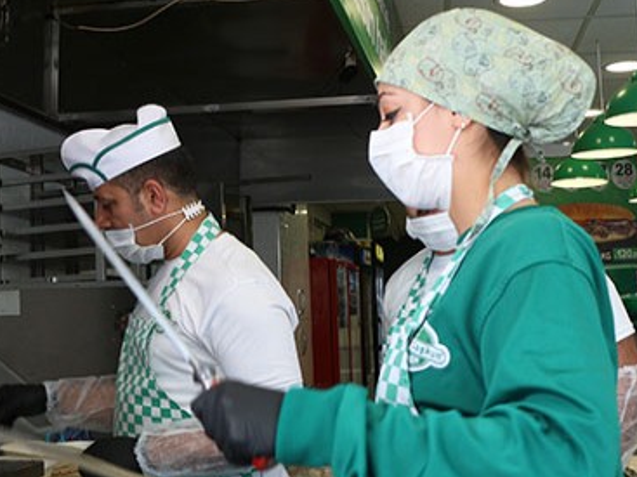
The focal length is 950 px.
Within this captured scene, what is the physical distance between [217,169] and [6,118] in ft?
6.78

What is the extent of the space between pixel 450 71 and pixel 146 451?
3.74ft

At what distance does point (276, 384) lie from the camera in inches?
84.1

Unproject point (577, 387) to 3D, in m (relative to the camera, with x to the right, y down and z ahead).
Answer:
(0.30, 0.18, 1.16)

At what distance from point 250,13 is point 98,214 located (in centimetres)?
124

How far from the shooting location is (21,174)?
185 inches

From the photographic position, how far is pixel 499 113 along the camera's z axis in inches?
55.6

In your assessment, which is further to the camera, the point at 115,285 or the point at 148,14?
the point at 115,285

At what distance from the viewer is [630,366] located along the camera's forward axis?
108 inches

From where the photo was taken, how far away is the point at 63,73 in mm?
4060

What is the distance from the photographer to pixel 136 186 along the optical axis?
255cm

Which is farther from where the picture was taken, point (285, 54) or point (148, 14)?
point (285, 54)

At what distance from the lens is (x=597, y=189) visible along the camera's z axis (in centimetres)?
1147

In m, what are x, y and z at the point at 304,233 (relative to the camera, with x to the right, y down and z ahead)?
(-0.14, -0.05, 9.17)

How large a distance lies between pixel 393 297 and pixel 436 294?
1.92 metres

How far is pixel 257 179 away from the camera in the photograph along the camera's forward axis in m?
7.04

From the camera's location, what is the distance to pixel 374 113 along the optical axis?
569 cm

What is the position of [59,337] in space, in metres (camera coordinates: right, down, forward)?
(-1.24, 0.48, 4.47)

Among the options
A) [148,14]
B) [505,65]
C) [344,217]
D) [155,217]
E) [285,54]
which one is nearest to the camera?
[505,65]

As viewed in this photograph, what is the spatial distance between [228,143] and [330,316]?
404cm

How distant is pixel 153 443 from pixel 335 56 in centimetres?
268

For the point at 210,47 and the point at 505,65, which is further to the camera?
the point at 210,47

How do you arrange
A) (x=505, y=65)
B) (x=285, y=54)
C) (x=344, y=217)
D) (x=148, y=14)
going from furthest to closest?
(x=344, y=217), (x=285, y=54), (x=148, y=14), (x=505, y=65)
